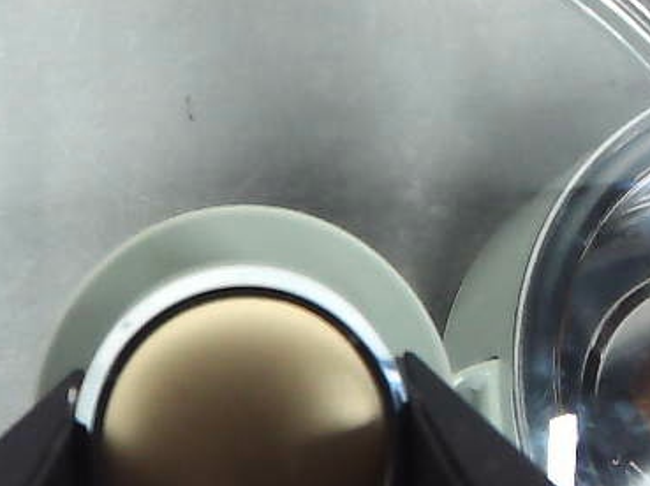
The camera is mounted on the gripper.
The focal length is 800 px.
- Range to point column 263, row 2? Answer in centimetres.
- Around 46.3 centimetres.
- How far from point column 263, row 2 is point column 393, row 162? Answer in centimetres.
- About 12.5 centimetres apart.
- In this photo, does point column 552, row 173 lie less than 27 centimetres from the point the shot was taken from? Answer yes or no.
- No
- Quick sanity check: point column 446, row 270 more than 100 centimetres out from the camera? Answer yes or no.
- No
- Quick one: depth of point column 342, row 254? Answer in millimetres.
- That's 121 millimetres.
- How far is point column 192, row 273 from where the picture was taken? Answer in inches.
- Somewhere near 4.0 inches.
